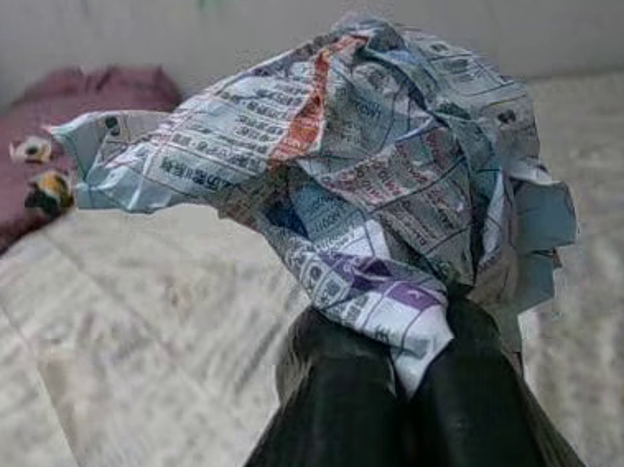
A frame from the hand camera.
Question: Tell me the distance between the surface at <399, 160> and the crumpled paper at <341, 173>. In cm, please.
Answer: Roughly 1.0 centimetres in a straight line.

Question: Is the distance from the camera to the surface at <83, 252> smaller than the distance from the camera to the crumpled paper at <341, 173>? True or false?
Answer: False.

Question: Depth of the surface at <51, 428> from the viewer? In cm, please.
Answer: 46.8 centimetres or so.

